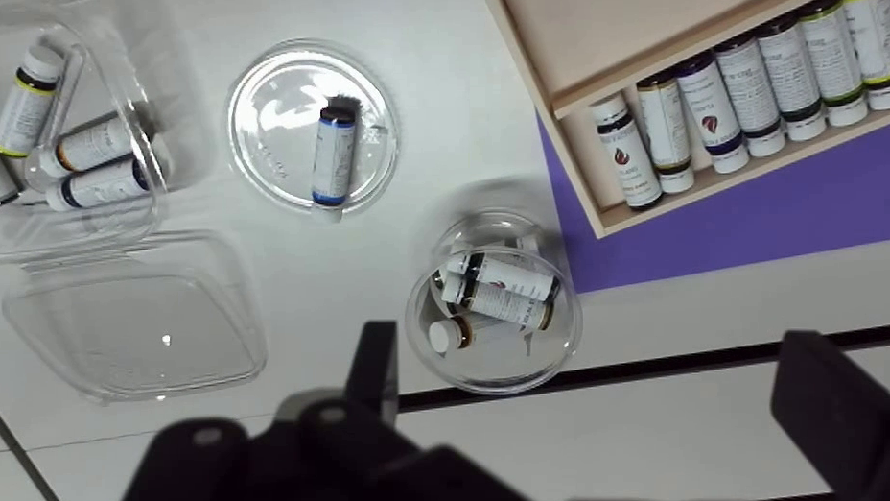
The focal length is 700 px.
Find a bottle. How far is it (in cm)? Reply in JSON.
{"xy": [614, 120], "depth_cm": 44.8}
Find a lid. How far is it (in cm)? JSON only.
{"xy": [136, 322], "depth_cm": 57.7}
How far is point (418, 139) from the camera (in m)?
0.486
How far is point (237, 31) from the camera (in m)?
0.456
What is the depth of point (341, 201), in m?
0.491
